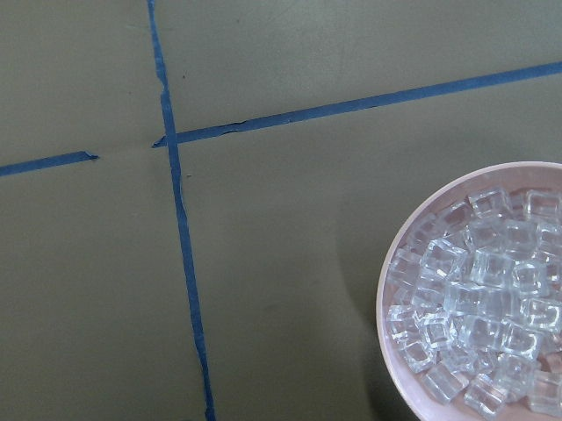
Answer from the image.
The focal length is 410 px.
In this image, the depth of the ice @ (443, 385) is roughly 31 cm.
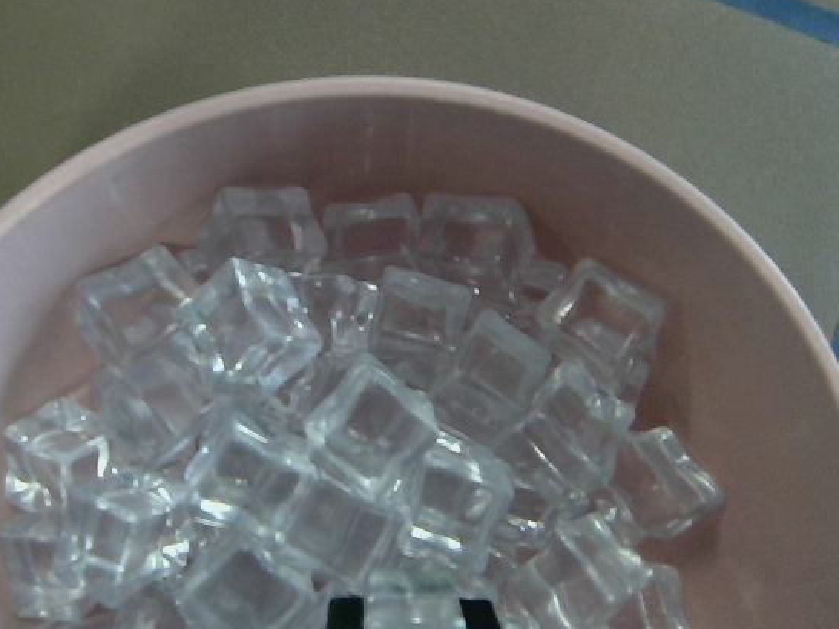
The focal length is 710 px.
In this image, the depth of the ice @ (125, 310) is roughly 17 cm.
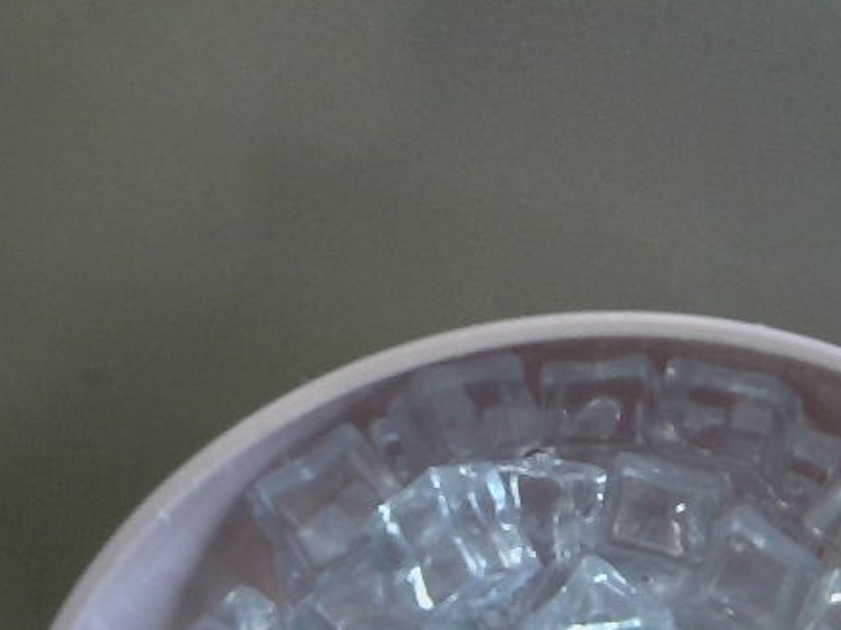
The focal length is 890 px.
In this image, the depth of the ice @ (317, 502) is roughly 18 cm.
